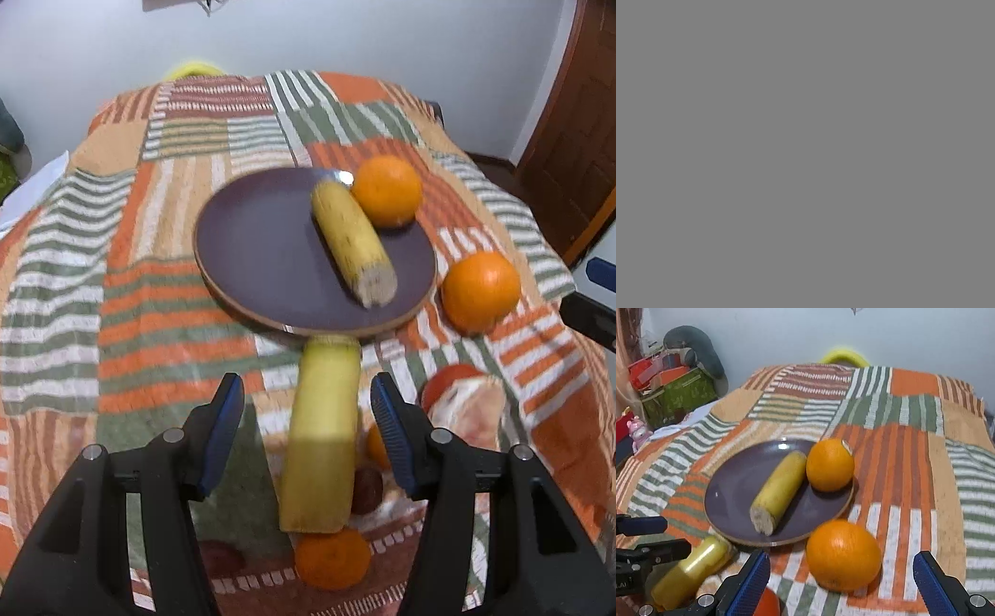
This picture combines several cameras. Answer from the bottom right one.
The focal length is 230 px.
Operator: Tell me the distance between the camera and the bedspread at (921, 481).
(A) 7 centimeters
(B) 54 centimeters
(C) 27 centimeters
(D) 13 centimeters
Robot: C
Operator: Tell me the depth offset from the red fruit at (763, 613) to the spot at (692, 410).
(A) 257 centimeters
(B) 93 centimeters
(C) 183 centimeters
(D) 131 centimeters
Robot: D
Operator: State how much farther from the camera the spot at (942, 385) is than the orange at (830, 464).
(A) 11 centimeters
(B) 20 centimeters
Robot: B
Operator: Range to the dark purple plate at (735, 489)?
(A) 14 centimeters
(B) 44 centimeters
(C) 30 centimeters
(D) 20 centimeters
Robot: C
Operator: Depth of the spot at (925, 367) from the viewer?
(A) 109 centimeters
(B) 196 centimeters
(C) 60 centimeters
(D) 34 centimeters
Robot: A
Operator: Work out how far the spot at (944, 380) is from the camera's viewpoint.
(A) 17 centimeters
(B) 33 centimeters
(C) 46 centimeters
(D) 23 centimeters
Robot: C
